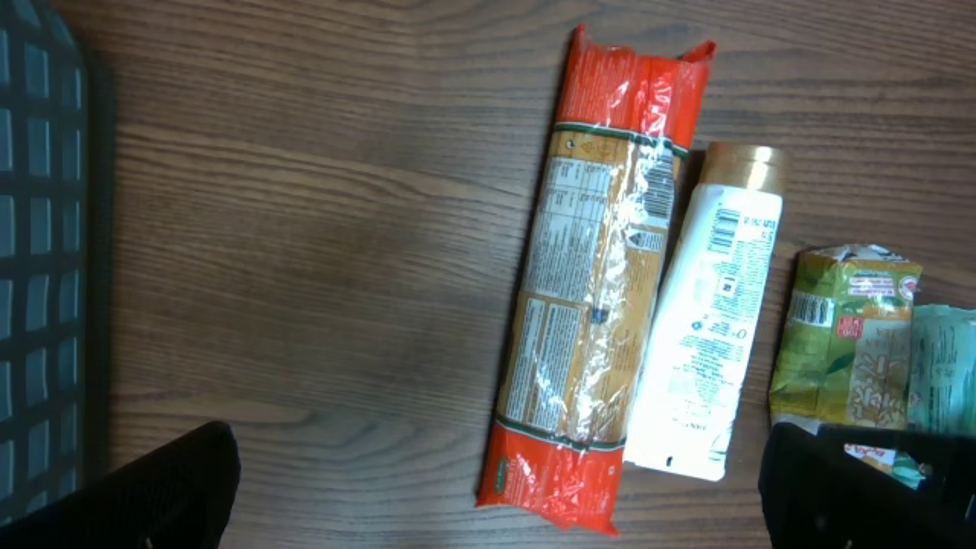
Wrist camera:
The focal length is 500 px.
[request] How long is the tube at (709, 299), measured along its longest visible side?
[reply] roughly 8.3 in
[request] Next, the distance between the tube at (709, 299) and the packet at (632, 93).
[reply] roughly 5.1 in
